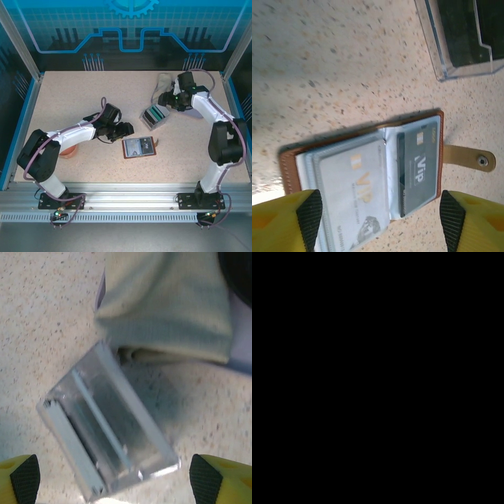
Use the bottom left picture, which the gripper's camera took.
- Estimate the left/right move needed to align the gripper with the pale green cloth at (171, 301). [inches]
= right: 1.8
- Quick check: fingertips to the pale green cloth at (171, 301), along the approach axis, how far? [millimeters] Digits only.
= 119
